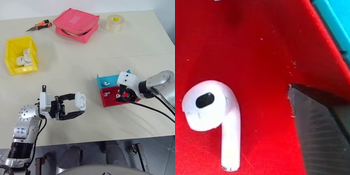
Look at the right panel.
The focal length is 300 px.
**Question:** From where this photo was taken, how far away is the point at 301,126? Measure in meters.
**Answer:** 0.105 meters

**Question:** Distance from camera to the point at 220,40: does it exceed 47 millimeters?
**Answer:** yes

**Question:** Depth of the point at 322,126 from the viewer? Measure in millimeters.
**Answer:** 85 millimeters

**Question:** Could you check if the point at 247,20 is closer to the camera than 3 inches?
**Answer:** no

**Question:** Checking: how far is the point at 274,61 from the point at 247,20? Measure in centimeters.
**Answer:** 1.9 centimeters

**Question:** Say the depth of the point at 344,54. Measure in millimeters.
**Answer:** 80 millimeters

